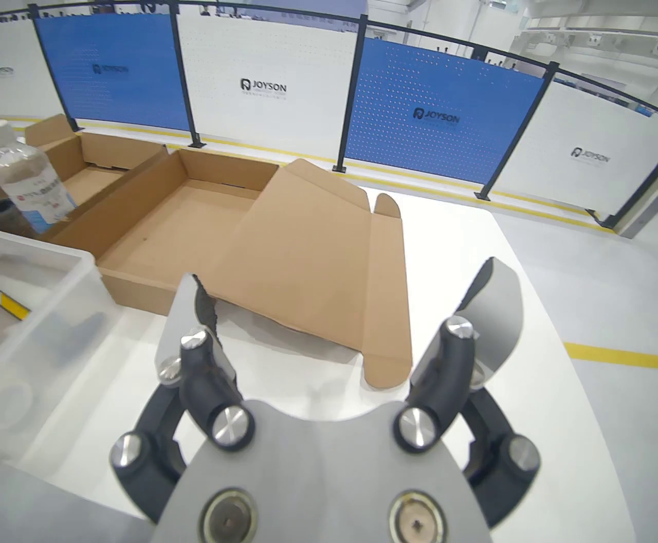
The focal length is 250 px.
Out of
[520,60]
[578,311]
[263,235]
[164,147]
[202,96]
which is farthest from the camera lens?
[202,96]

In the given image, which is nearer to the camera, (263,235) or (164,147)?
(263,235)

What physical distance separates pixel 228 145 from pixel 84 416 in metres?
2.78

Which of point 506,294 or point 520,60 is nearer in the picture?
point 506,294

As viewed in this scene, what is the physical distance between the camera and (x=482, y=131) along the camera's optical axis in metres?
2.06

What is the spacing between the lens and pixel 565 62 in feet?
7.67

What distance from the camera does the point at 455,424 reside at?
25.8cm

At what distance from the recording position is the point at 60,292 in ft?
0.67

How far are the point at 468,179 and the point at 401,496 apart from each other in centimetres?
286.0

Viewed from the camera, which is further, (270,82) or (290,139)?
(290,139)

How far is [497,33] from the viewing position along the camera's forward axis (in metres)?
2.31

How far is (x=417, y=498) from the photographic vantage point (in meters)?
0.05

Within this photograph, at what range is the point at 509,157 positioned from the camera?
7.079 feet

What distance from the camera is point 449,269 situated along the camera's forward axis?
1.404 feet

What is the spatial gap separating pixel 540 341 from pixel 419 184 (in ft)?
7.65

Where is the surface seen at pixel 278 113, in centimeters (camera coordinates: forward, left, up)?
(224.5, 45.6, 138.0)

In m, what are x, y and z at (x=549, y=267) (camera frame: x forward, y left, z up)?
(1.752, -1.644, -0.036)

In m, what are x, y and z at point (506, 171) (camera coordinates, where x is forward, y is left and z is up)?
(2.262, -1.697, 0.862)

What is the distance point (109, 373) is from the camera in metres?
0.25

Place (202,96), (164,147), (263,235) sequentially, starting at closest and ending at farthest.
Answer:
1. (263,235)
2. (164,147)
3. (202,96)

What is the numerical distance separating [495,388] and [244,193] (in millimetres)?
529

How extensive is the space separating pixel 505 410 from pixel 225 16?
2818 mm

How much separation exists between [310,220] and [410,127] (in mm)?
2220
